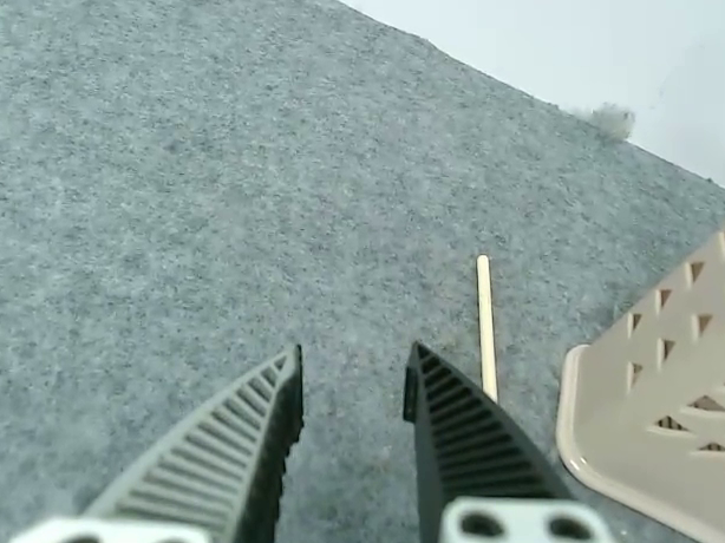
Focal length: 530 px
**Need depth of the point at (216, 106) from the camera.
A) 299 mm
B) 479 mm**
A

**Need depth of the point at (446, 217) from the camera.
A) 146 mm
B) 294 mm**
B

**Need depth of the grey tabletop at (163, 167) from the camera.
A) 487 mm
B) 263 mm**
B

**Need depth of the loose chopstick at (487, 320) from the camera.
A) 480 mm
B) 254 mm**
B

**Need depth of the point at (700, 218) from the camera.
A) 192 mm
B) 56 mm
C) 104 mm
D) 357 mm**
D

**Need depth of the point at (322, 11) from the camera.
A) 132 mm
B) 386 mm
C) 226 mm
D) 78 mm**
B

